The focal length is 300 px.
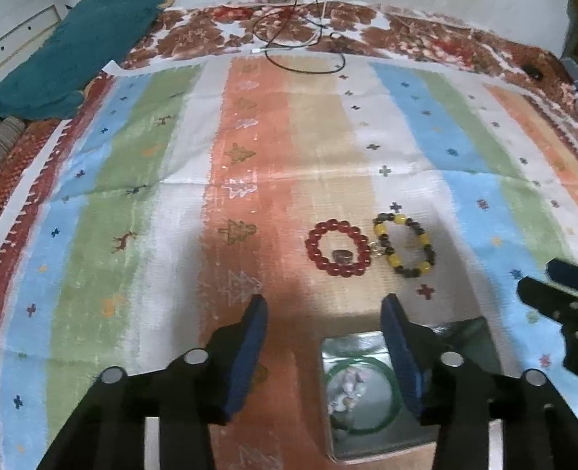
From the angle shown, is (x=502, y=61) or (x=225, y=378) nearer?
(x=225, y=378)

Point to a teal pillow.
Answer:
(78,53)

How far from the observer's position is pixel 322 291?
283 millimetres

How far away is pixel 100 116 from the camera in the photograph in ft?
1.539

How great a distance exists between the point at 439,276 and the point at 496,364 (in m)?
0.130

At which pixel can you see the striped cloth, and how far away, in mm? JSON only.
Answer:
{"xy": [126, 202], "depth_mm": 341}

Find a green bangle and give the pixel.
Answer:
[362,394]

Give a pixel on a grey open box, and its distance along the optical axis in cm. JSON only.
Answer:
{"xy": [367, 449], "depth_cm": 19.2}

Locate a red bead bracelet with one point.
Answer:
(339, 248)

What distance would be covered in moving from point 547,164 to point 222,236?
0.635 m

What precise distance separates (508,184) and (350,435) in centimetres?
43.4

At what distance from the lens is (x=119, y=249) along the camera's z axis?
30.2cm

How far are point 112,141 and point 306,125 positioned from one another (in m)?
0.331

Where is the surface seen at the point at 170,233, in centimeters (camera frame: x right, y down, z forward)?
(-13.3, -0.1, 31.3)

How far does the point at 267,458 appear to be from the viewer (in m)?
0.186

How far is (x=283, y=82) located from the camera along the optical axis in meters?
0.513

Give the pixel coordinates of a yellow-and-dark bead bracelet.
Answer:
(407, 246)

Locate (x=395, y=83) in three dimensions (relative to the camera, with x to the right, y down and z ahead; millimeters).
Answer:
(220, -325, 543)

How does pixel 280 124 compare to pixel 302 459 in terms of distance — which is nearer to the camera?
pixel 302 459

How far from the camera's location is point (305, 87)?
50.5cm

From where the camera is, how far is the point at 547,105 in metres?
0.621

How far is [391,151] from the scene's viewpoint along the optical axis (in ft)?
1.327

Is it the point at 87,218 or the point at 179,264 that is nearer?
the point at 179,264
